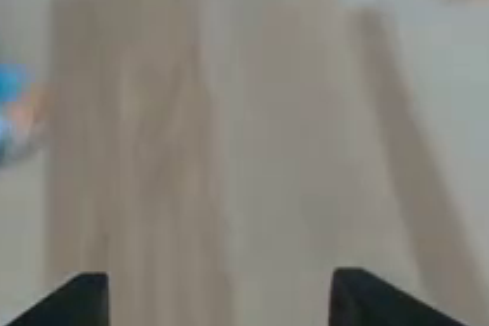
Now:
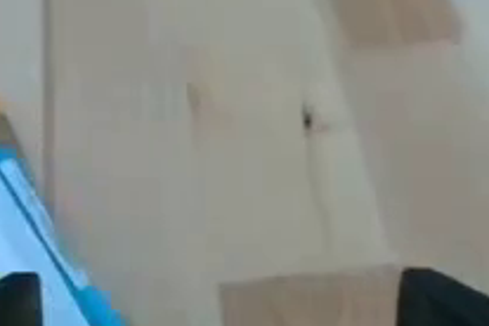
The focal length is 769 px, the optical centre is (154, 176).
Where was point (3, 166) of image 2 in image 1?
out of view
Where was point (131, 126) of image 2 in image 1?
out of view
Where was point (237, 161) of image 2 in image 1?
out of view
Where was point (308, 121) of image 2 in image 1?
out of view
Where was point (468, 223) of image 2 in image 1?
out of view
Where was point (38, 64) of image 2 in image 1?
out of view
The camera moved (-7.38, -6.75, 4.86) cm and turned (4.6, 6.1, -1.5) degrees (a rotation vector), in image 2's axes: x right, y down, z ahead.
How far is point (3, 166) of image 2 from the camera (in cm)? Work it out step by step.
Same point in image 1: out of view, so can't triangulate
Depth by eye ≈ 20.5 cm
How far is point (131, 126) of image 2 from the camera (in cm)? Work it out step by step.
Same point in image 1: out of view, so can't triangulate
Depth by eye ≈ 22.7 cm
